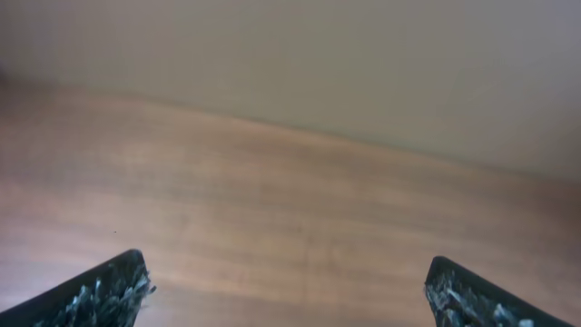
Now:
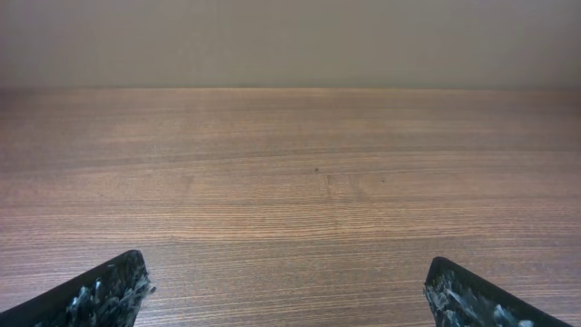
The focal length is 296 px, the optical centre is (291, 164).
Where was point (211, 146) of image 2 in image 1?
[210, 184]
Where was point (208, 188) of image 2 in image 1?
[201, 230]
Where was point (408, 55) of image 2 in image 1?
[405, 123]
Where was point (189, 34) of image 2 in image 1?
[208, 64]
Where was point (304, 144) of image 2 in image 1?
[293, 198]
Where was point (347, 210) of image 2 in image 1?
[318, 276]
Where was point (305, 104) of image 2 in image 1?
[302, 151]
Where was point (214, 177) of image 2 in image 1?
[208, 219]
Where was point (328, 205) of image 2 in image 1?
[302, 268]
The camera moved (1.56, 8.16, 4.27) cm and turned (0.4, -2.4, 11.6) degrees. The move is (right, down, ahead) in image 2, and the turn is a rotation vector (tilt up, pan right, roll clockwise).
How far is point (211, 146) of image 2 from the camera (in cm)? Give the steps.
Match in image 1: (210, 184)
Lens distortion: small
Without the rotation = (210, 184) rotated by (-0.4, 2.4, -11.6) degrees = (229, 200)
Shift in y = 200 - 146 = 54 px
Pixels from centre = 200 - 164 = 36 px
Depth = (focal length × move down - pixels from centre × move ahead) / shift = (296 × 8.16 - 36 × 4.27) / 54 = (2415.36 - 153.72) / 54 = 2261.64 / 54 = 41.9 cm
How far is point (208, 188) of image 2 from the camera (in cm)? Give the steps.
Match in image 1: (201, 230)
Lens distortion: small
Without the rotation = (201, 230) rotated by (-0.4, 2.4, -11.6) degrees = (229, 247)
Shift in y = 247 - 188 = 59 px
Pixels from centre = 247 - 164 = 83 px
Depth = (focal length × move down - pixels from centre × move ahead) / shift = (296 × 8.16 - 83 × 4.27) / 59 = (2415.36 - 354.41) / 59 = 2060.95 / 59 = 34.9 cm
